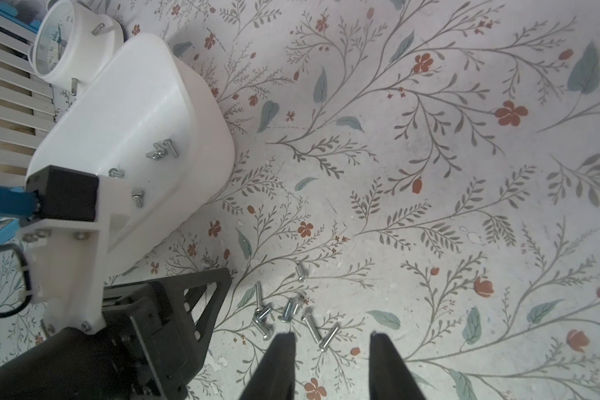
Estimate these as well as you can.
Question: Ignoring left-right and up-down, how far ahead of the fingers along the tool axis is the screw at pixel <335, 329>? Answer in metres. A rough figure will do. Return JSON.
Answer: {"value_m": 0.10}

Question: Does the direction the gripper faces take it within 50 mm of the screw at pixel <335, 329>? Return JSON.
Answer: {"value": false}

